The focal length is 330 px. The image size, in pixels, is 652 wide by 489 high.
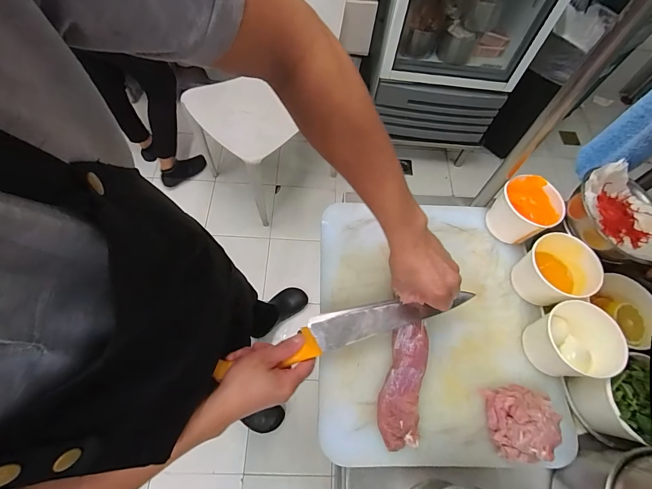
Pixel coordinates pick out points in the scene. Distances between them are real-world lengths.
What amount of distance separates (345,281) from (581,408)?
372 mm

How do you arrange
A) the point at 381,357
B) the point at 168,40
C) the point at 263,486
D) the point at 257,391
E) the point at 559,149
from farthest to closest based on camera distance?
1. the point at 559,149
2. the point at 263,486
3. the point at 381,357
4. the point at 257,391
5. the point at 168,40

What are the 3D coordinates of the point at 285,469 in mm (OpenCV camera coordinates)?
(-137, 752, 1106)

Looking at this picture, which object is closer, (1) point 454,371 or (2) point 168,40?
(2) point 168,40

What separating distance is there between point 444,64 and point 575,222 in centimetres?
103.7

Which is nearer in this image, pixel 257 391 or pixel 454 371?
pixel 257 391

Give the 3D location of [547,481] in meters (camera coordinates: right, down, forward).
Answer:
(0.315, 0.337, 0.469)

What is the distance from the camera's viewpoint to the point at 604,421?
0.448 meters

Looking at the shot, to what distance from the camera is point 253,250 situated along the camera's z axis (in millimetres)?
1444

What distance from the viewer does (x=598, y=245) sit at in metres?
0.474

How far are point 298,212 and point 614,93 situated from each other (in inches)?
84.77

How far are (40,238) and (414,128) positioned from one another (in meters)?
1.525

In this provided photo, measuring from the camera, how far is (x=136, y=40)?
0.195 m

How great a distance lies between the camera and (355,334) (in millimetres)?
443

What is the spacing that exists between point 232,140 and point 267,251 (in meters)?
0.504

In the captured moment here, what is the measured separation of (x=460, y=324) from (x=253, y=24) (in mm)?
469

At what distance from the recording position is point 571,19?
1.287 meters

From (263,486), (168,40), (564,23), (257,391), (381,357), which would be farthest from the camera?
(564,23)

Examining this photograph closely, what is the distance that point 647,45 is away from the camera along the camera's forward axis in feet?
6.242

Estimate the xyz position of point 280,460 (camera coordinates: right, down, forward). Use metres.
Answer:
(-0.154, 0.730, 1.118)

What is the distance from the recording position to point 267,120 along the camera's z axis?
4.017 feet

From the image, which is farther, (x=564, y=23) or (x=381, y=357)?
(x=564, y=23)

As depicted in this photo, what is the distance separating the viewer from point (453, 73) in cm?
129.0
